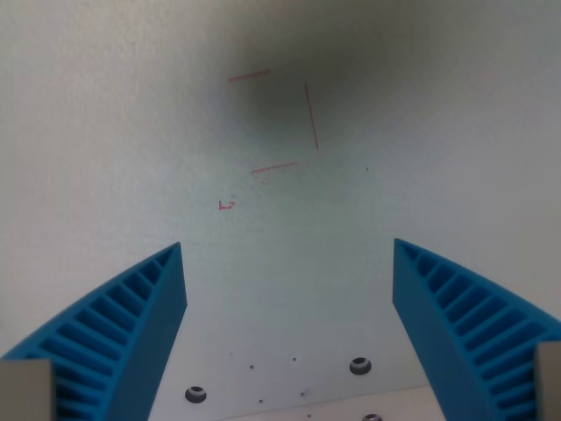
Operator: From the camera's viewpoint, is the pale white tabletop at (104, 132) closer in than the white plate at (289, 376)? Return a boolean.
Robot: True
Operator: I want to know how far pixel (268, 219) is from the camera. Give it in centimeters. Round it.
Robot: 31 centimeters.
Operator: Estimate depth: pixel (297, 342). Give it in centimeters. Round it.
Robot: 34 centimeters.
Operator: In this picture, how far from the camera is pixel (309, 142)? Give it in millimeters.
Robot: 286 millimeters.
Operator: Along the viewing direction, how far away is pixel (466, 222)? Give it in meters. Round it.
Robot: 0.31 meters.
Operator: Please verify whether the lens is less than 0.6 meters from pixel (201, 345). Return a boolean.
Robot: True
